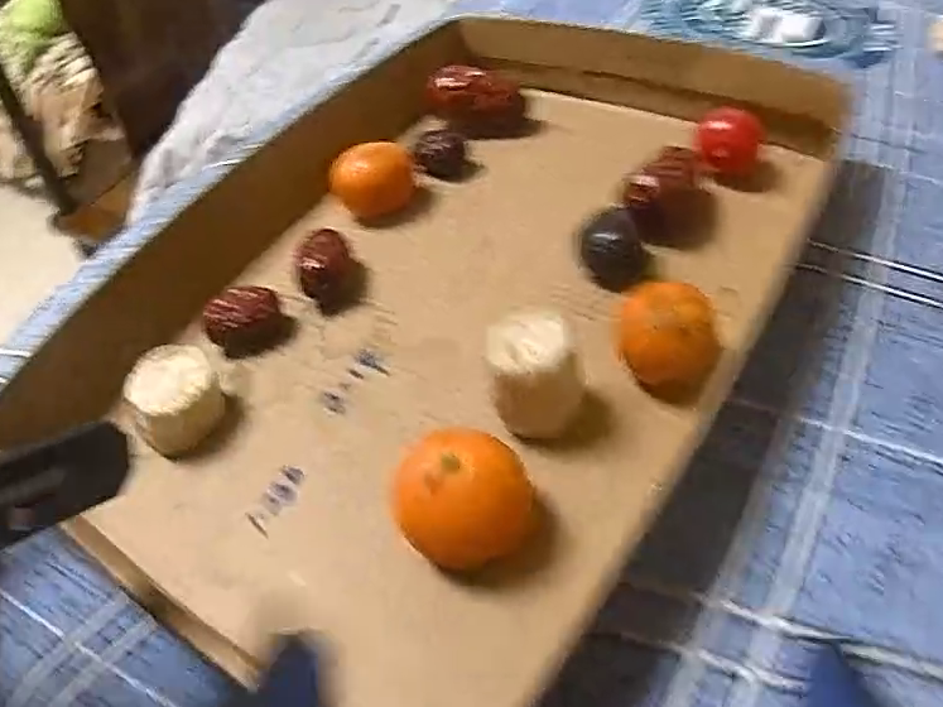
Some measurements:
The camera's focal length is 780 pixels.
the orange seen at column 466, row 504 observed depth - 18 cm
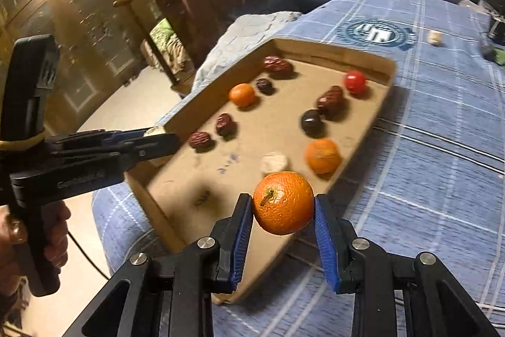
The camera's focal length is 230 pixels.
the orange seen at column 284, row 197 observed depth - 11 cm
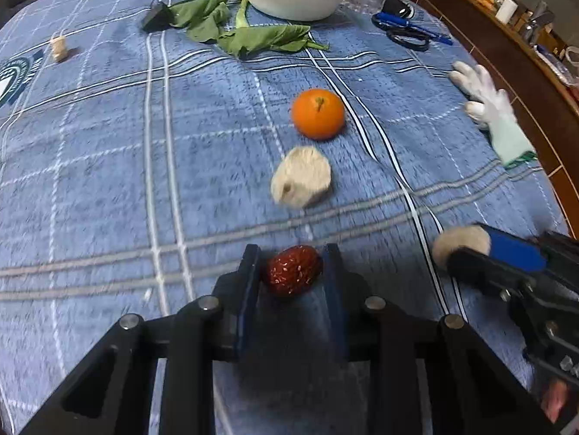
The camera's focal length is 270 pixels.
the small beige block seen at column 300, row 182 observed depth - 13 cm
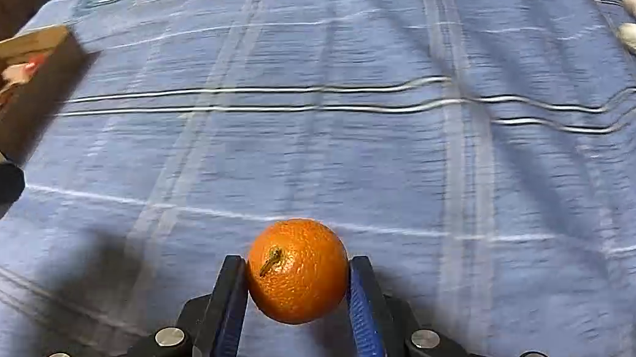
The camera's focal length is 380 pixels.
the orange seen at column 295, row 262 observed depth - 11 cm
